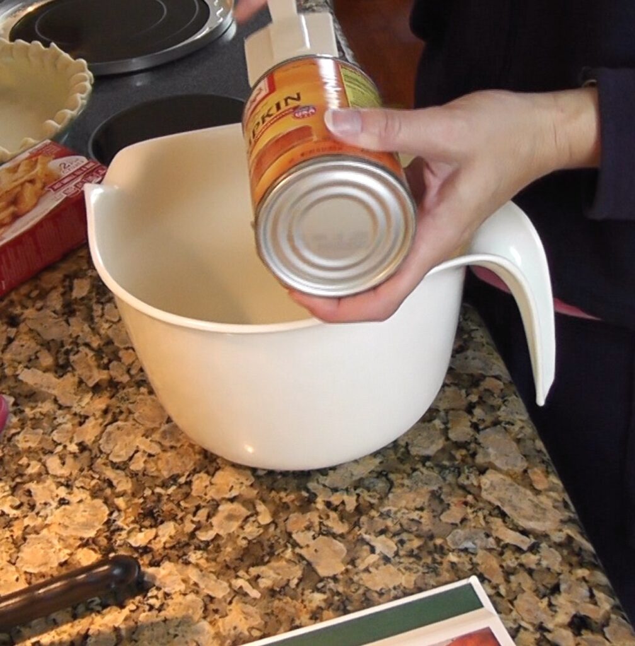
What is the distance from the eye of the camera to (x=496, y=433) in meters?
0.68

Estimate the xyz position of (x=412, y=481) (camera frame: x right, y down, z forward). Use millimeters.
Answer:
(77, 129, 648)

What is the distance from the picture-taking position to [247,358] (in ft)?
1.73

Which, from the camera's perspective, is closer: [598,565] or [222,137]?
[598,565]

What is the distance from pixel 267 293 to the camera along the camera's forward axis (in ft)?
2.66

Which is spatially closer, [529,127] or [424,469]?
[529,127]

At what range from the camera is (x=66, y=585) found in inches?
21.9

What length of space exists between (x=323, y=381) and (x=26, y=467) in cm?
30

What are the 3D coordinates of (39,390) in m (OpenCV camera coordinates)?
(-0.27, 0.06, 0.76)

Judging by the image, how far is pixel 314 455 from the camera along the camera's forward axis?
2.03ft

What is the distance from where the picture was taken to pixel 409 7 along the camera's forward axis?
10.7 feet

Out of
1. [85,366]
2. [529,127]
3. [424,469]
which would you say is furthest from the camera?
[85,366]

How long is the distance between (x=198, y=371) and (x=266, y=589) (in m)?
0.17

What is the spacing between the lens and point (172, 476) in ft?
2.19

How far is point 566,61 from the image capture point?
0.66m

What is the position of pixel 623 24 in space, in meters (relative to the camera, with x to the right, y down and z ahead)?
(0.23, -0.22, 0.59)

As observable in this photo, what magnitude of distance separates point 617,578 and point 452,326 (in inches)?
18.0

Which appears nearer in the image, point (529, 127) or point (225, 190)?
point (529, 127)

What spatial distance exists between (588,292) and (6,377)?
0.55 meters

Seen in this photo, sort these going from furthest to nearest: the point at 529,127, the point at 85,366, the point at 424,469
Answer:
the point at 85,366 > the point at 424,469 > the point at 529,127

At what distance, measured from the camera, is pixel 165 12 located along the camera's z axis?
1241 millimetres

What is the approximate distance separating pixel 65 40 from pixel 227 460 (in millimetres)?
829

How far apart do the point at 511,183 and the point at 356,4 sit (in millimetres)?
3098
